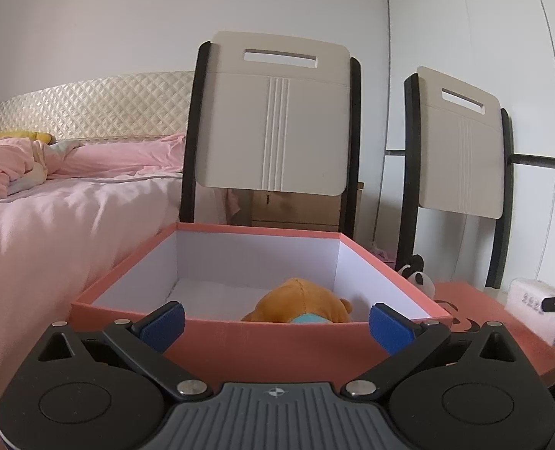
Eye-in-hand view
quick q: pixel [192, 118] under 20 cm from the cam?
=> No
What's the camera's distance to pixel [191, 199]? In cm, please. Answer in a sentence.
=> It's about 52.0 cm away.
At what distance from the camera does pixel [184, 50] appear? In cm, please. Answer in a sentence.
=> I'd estimate 122.8 cm.
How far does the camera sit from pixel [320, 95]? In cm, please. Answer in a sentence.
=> It's 52.5 cm away.
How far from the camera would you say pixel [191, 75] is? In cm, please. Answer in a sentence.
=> I'd say 118.5 cm.
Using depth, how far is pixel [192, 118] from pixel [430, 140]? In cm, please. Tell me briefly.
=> Best guess: 49.3 cm.
